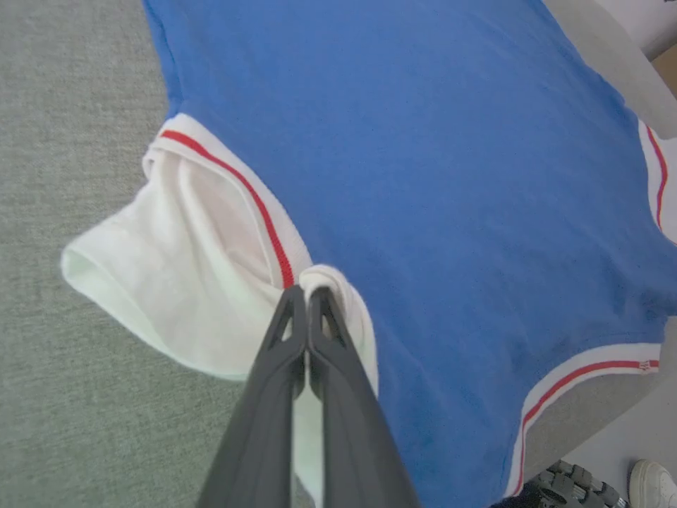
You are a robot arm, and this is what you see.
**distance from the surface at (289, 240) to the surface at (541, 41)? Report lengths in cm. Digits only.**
31.0

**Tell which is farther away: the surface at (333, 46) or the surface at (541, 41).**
surface at (541, 41)

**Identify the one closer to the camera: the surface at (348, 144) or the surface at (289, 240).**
surface at (289, 240)

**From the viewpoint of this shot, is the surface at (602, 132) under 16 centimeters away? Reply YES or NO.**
NO.

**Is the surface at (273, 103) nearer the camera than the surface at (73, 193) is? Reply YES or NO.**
NO.

